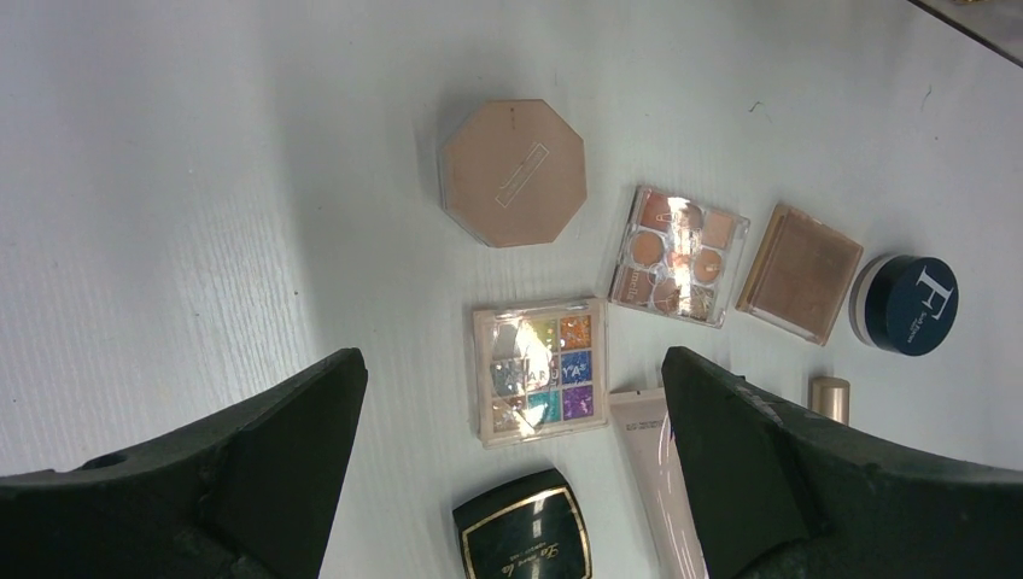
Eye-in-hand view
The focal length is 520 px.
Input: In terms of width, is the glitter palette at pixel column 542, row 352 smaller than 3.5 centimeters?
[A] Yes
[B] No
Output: B
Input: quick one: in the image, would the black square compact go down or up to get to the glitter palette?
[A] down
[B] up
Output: B
